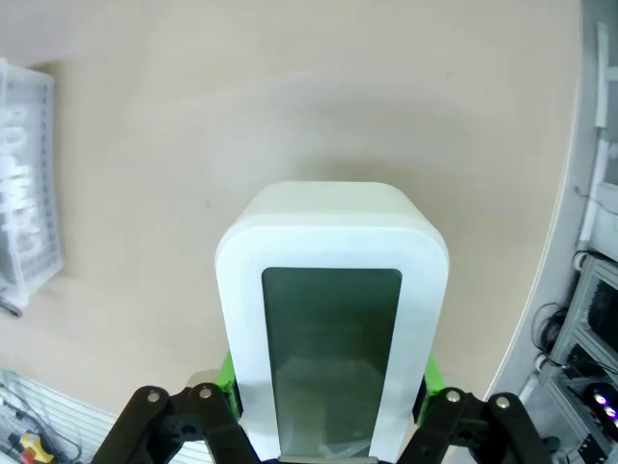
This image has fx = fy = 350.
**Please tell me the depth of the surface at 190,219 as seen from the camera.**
approximately 28.1 centimetres

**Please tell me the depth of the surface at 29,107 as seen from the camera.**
approximately 22.2 centimetres

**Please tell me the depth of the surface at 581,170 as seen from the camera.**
approximately 102.3 centimetres

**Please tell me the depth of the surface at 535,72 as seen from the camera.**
approximately 22.5 centimetres

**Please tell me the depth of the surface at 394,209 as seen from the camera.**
approximately 9.8 centimetres

